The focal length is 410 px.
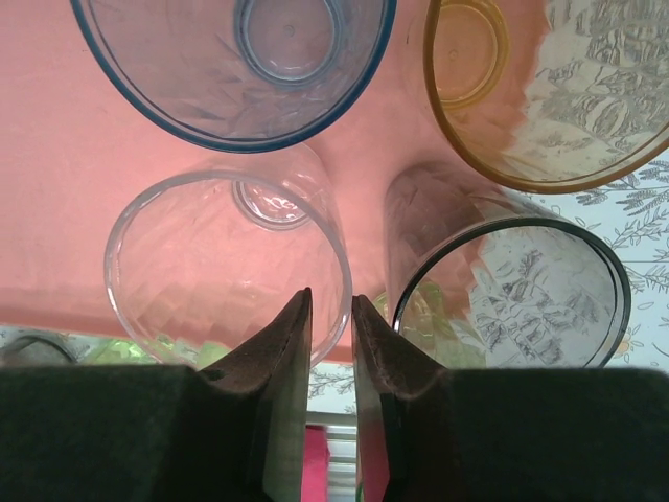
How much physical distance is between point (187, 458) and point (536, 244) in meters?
0.145

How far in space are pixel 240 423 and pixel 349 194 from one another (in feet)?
0.747

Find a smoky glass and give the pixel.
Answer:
(512, 298)

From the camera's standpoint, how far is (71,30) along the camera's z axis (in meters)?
0.230

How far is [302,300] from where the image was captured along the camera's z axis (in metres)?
0.132

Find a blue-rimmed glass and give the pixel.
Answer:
(235, 63)

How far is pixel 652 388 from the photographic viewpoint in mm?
35

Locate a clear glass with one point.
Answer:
(225,256)

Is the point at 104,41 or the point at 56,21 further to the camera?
the point at 56,21

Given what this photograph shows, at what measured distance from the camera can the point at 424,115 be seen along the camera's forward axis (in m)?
0.246

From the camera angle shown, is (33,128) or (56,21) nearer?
(56,21)

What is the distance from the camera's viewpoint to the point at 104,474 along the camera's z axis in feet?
0.099

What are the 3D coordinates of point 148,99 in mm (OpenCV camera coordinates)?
(-52, -41, 113)

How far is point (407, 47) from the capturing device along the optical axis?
9.12 inches

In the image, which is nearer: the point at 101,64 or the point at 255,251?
the point at 101,64

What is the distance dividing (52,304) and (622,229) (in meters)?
0.413

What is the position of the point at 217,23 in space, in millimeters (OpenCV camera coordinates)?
(-66, -125, 226)

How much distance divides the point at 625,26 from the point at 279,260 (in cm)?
24.7

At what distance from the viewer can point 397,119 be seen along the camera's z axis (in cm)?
24.8

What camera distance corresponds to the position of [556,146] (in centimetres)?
25.2
